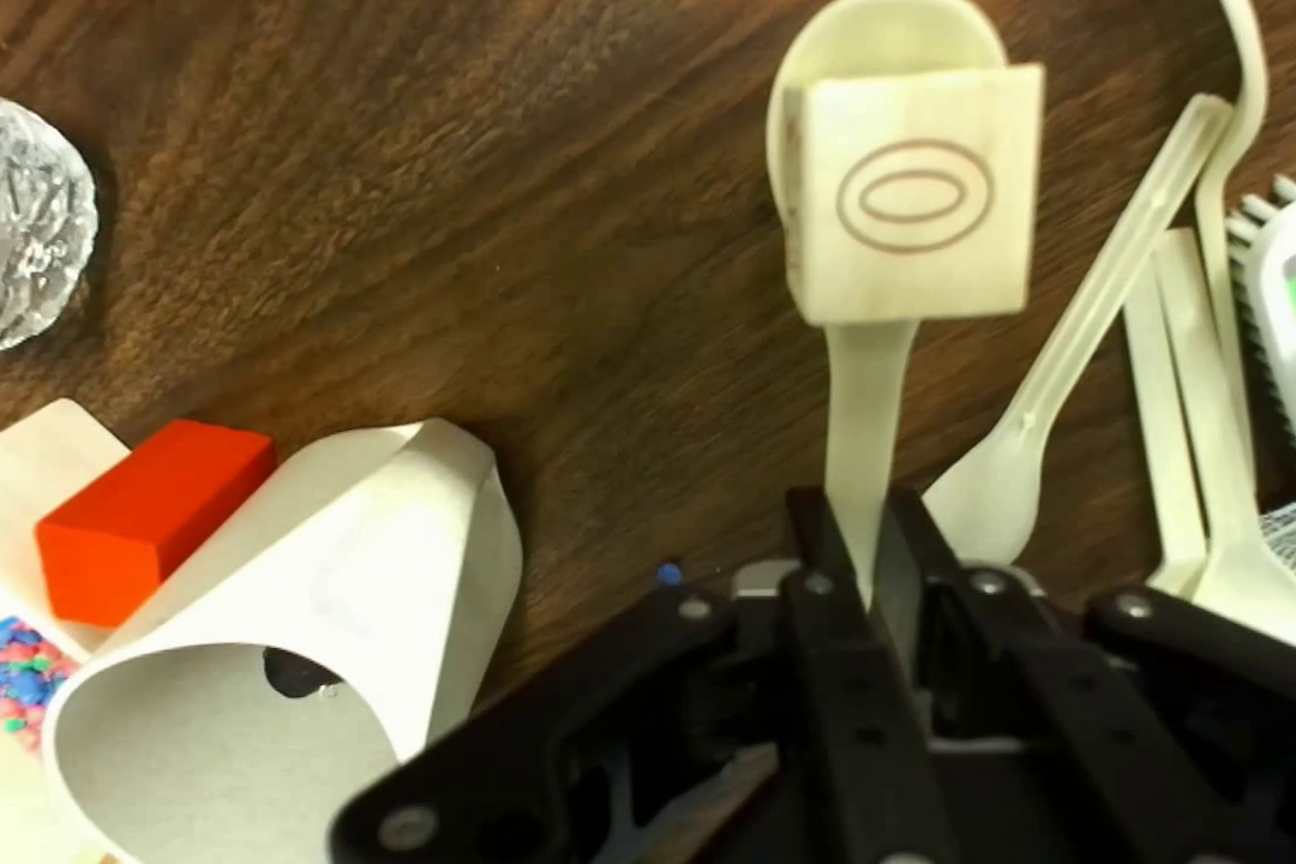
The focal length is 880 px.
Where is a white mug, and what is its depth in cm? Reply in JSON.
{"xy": [345, 540], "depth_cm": 17.5}
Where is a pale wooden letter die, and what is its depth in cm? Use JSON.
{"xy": [917, 198], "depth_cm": 12.5}
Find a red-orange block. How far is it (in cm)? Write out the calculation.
Location: (155, 517)
Edges: (49, 603), (226, 427)
Apparent size = √((226 - 49)² + (603 - 427)²) = 250 px
Real size ≈ 6.4 cm
Distance = focal length × real size / apparent size = 880 × 6.4 / 250 = 22.5 cm
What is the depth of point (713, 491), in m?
0.263
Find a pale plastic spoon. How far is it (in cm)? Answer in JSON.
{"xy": [864, 414], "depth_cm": 16.1}
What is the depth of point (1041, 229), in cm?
22.3
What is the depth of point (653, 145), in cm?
21.9
